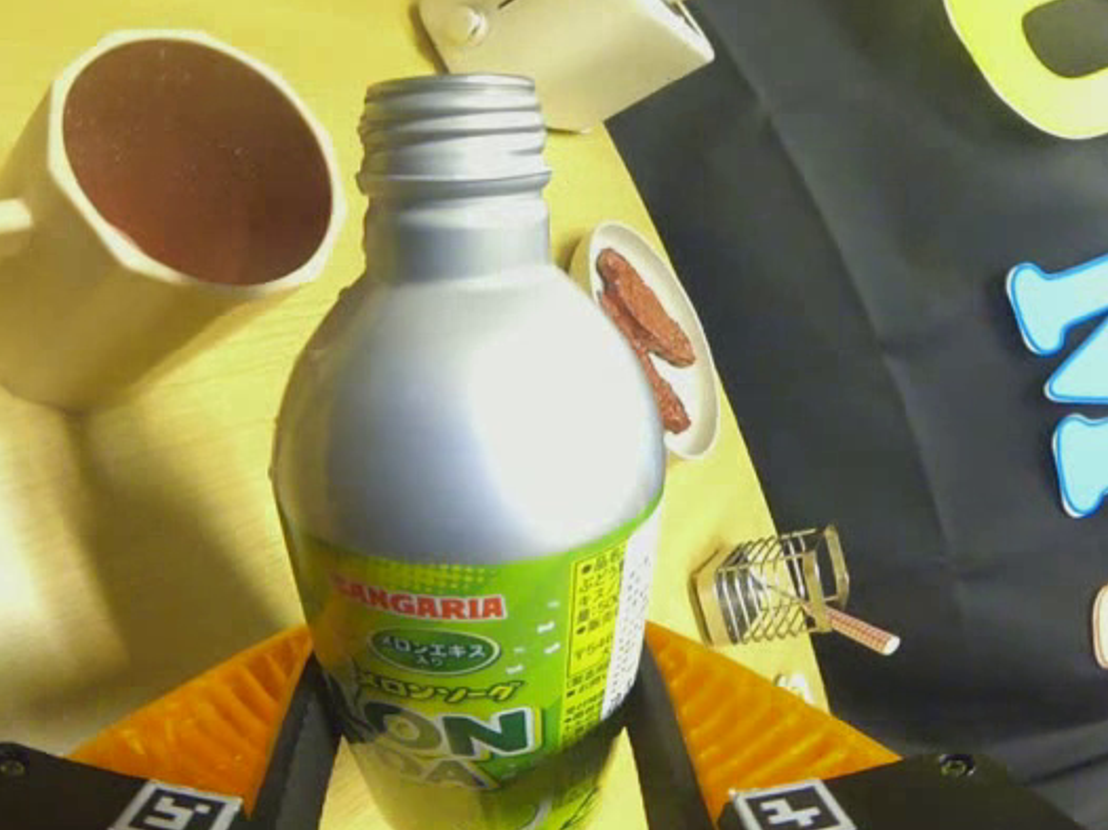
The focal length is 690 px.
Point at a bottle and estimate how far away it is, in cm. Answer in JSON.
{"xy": [472, 435], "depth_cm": 8.5}
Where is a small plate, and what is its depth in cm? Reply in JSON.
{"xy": [611, 234], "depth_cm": 55.2}
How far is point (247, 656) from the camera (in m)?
0.124
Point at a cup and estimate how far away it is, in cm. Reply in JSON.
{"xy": [163, 277], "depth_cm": 15.0}
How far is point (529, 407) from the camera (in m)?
0.087
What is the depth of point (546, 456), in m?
0.087
